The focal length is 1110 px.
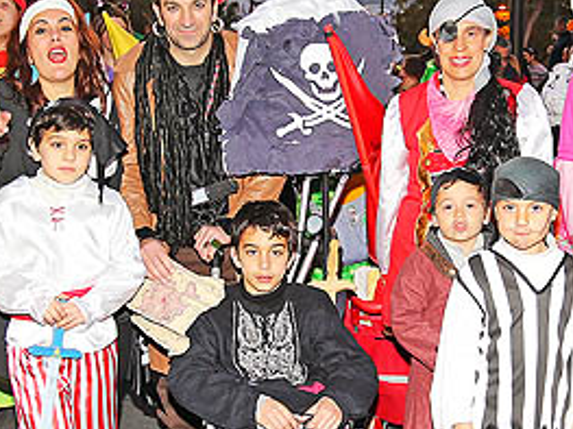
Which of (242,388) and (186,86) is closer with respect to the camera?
(242,388)

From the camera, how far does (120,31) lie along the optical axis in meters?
7.48

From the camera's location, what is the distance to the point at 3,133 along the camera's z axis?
4.80m

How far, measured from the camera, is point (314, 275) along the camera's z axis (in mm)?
5304

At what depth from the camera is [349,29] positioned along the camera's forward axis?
531 cm

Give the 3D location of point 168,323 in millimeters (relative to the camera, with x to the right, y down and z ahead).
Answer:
(-480, 446, 4531)

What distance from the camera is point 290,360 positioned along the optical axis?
420cm

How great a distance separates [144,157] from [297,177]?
0.79m

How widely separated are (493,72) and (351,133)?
2.36 ft

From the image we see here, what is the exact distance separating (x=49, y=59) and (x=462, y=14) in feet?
5.96

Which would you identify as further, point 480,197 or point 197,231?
point 197,231

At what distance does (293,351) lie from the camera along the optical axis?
4207mm

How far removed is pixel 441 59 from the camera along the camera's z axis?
4820 millimetres

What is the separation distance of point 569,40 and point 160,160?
996 centimetres

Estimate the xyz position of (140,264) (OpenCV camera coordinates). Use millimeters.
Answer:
(-589, 204, 4505)

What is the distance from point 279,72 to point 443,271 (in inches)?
52.4

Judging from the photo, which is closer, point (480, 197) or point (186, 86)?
point (480, 197)

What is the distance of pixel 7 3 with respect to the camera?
20.6 ft

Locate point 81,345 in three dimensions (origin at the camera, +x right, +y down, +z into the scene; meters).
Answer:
(-0.81, 0.52, 4.40)

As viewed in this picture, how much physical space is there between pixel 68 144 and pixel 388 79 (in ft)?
5.81

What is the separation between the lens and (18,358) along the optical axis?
14.4 feet
